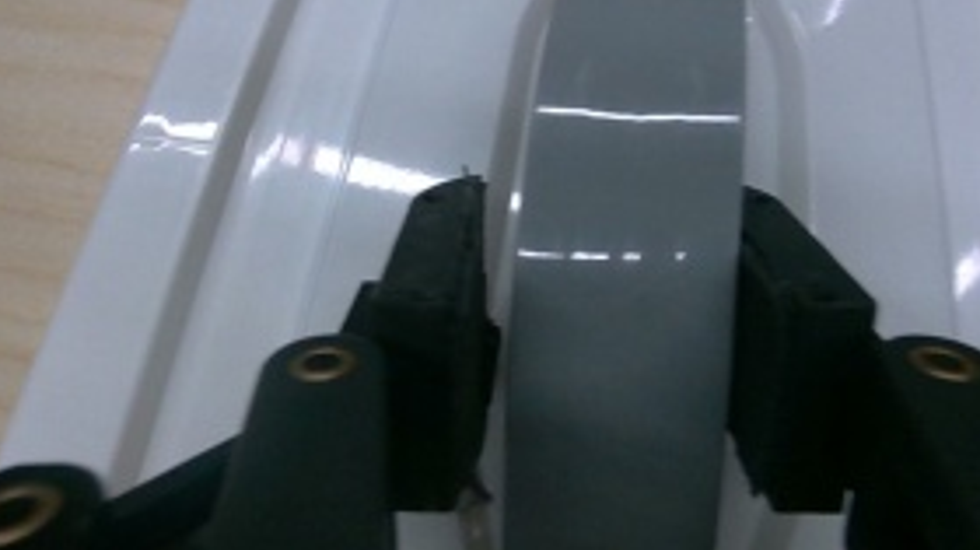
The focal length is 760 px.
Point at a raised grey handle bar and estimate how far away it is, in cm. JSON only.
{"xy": [642, 190], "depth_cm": 8.1}
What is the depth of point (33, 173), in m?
0.14
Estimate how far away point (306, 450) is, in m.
0.06
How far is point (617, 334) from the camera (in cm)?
7.8
